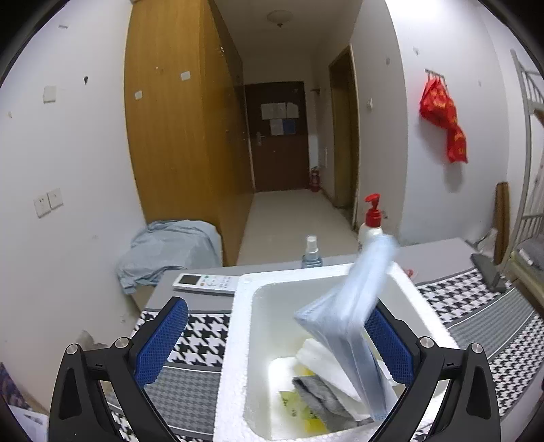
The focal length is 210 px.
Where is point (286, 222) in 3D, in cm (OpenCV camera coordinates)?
(16.3, -18.0, 260.1)

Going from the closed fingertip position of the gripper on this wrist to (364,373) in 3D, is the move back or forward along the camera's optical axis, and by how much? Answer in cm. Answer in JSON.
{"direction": "back", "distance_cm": 4.2}

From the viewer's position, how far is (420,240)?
4.464 feet

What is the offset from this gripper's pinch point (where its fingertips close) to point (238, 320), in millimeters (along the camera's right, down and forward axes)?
(-29, 34, 31)

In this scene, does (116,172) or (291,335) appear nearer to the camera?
(291,335)

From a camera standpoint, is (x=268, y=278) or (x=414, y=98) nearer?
(x=268, y=278)

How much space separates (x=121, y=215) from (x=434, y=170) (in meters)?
2.126

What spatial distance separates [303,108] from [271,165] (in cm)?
121.6

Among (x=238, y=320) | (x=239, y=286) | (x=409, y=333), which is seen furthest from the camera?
(x=239, y=286)

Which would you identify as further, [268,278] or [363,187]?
[363,187]

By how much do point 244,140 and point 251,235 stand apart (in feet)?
5.120

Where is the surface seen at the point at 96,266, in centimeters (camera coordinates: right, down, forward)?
(-95.3, 15.8, 81.8)

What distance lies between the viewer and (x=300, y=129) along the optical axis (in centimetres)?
335.2

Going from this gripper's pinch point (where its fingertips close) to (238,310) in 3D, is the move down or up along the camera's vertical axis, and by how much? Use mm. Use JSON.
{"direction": "down", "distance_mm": 29}

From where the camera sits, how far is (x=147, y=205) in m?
1.320

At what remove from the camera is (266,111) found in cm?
319.7

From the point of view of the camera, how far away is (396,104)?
3.368 feet

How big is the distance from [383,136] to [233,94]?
68.57 inches

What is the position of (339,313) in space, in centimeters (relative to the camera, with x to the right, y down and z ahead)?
(2.9, 3.4, 8.6)

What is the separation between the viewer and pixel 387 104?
1140 millimetres

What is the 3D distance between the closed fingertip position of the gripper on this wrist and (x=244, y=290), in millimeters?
71

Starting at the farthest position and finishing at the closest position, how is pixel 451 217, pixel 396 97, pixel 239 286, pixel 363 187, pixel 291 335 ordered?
1. pixel 363 187
2. pixel 451 217
3. pixel 396 97
4. pixel 291 335
5. pixel 239 286

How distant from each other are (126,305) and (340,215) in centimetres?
253.1

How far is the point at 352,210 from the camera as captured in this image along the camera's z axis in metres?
2.668

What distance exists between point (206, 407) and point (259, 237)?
6.859 ft

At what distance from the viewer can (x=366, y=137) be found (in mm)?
1617

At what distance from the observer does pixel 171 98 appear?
3.256 feet
